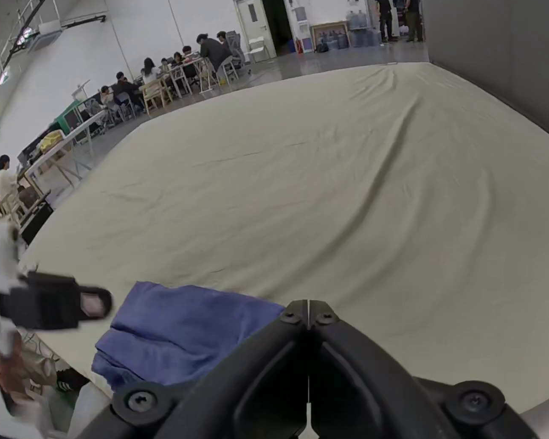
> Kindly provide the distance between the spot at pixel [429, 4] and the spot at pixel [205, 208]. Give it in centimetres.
About 134.7cm.
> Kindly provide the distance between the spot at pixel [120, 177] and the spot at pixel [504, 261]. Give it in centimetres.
About 114.0cm.
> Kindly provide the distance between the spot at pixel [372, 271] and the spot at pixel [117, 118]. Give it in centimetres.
About 775.7cm.
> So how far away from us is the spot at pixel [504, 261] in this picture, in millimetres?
About 220mm.
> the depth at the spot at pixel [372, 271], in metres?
About 0.296m.
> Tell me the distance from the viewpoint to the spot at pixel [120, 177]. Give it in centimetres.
About 84.6cm.
